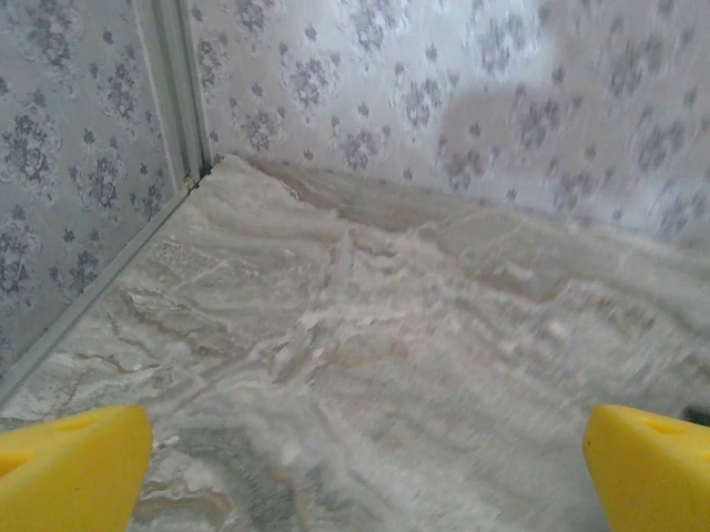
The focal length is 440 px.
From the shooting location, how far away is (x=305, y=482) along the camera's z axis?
0.839 feet

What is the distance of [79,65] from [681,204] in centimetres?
57.5

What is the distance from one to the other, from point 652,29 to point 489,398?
0.331 metres

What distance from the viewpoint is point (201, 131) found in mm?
499

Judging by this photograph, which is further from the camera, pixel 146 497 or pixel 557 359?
pixel 557 359

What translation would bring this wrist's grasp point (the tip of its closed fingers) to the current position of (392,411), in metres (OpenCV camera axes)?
(0.020, 0.063, 0.202)

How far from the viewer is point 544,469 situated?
27.5 cm

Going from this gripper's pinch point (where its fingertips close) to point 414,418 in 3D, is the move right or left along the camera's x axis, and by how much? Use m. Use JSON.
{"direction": "right", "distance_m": 0.035}

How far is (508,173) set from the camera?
1.522ft

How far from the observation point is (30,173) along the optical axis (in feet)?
1.046

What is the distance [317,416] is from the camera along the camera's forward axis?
0.287m

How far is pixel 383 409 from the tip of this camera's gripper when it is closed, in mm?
212

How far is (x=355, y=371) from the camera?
315 mm

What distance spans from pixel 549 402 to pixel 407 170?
0.925 ft

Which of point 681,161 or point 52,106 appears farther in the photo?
point 681,161

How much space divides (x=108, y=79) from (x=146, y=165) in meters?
0.098

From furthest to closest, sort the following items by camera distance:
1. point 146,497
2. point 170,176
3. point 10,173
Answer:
point 170,176
point 10,173
point 146,497

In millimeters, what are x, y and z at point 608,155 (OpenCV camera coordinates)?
(247, -111, 430)

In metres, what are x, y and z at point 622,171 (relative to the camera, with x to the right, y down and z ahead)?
(0.266, -0.097, 0.437)

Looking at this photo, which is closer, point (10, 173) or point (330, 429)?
point (330, 429)

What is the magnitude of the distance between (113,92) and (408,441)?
383 millimetres

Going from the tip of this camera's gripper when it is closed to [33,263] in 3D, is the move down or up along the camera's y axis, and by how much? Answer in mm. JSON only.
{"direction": "up", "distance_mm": 38}

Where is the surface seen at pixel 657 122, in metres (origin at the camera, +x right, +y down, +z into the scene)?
(0.277, -0.135, 0.402)

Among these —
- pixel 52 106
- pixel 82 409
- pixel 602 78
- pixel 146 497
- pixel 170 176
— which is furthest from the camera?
pixel 170 176

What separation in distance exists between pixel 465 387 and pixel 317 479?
4.80 inches

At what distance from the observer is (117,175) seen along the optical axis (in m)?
0.414

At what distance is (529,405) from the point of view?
0.308 meters
